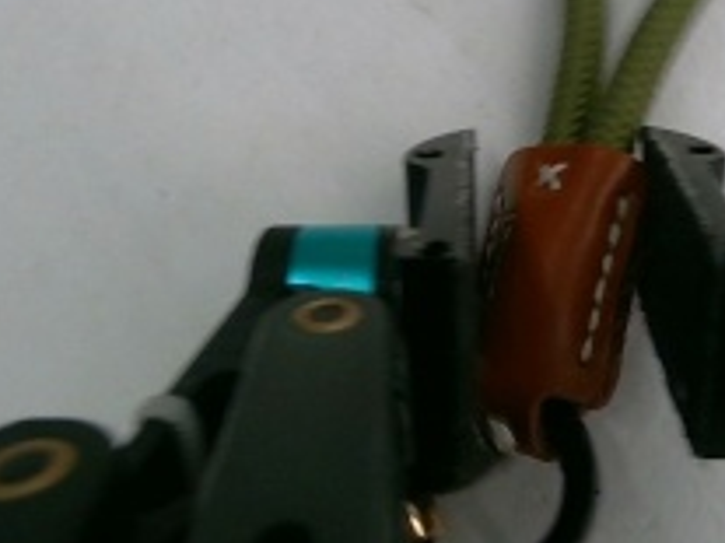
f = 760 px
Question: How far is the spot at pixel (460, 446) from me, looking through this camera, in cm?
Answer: It's about 8.2 cm away.

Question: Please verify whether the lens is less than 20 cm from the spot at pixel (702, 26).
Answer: yes

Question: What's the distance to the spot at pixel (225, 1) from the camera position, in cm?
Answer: 12.5 cm from the camera.

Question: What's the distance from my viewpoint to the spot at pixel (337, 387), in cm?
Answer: Around 6.5 cm.

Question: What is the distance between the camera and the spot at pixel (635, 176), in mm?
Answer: Looks like 89 mm.

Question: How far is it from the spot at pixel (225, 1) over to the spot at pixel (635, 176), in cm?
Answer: Close to 7.3 cm.

